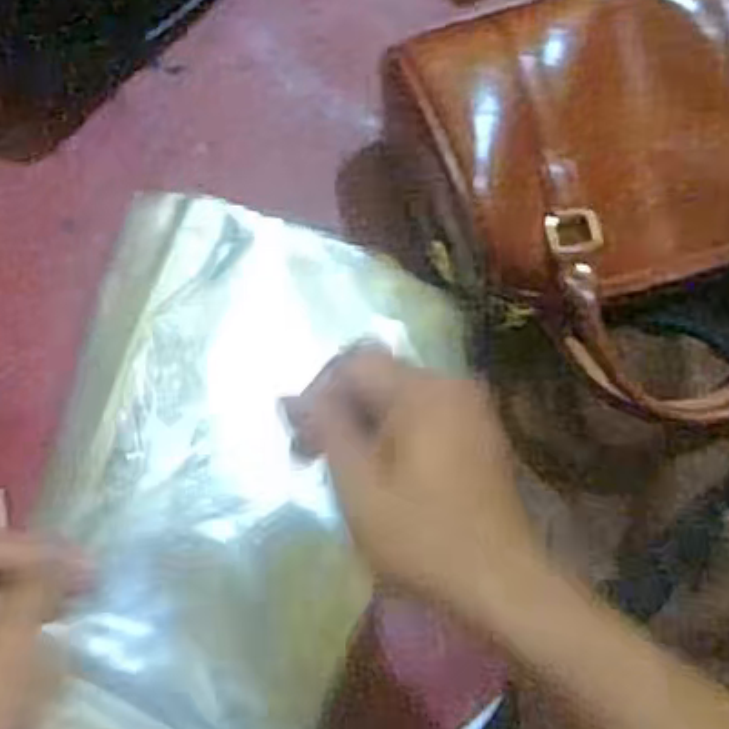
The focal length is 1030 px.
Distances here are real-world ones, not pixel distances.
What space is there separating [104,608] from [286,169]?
0.982 feet

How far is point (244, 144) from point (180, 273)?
0.133 metres

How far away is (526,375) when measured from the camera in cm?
58.5

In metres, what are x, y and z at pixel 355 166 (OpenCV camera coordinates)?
(-0.006, -0.116, 0.614)

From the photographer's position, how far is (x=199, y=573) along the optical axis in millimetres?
563

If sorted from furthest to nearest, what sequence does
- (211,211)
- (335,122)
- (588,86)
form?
(335,122)
(211,211)
(588,86)

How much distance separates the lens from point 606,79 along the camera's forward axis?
1.733ft

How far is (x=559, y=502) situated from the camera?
58.7 cm

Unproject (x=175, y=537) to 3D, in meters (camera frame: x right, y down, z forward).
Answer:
(-0.104, 0.095, 0.556)

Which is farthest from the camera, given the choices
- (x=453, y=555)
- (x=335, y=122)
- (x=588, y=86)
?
(x=335, y=122)

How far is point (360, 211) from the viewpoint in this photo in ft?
2.023

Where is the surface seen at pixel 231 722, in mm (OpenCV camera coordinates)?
(-75, 202, 566)

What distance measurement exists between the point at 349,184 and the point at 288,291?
84mm

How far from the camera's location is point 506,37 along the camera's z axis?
20.80 inches

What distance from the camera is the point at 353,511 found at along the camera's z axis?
14.88 inches

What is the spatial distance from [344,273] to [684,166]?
0.184 m

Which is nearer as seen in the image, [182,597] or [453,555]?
[453,555]

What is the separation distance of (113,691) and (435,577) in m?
0.256

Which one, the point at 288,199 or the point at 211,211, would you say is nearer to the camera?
the point at 211,211

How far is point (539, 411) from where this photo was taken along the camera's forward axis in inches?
23.06

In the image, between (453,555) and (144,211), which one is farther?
(144,211)

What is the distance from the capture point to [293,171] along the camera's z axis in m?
0.667

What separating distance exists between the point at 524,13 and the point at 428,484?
0.274 metres
